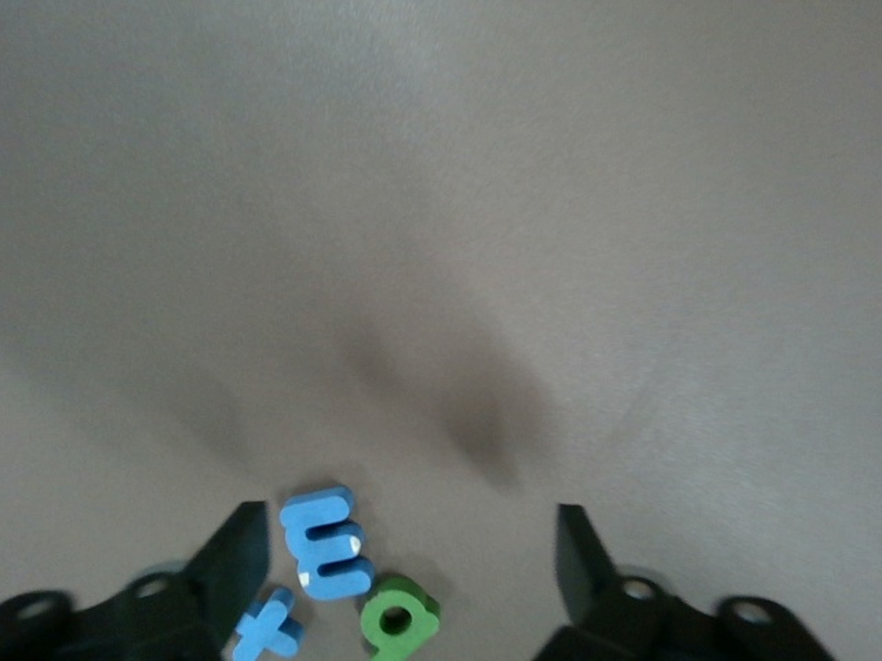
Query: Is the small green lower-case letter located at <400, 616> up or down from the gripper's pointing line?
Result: down
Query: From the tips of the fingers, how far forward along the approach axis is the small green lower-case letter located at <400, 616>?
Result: 0.021 m
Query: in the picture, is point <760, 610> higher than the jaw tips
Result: no
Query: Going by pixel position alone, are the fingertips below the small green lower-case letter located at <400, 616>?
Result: no
